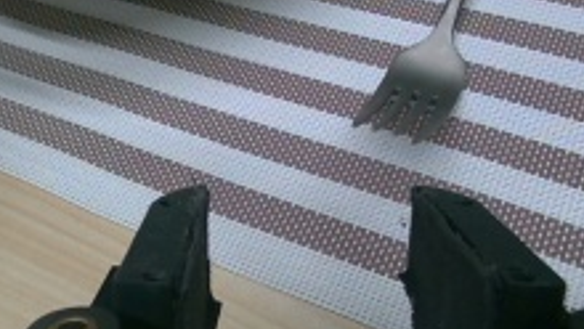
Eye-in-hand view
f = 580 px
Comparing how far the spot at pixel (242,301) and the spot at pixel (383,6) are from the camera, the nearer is the spot at pixel (242,301).
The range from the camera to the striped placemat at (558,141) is 17.2 cm.
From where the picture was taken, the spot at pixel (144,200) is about 17.6 cm away.
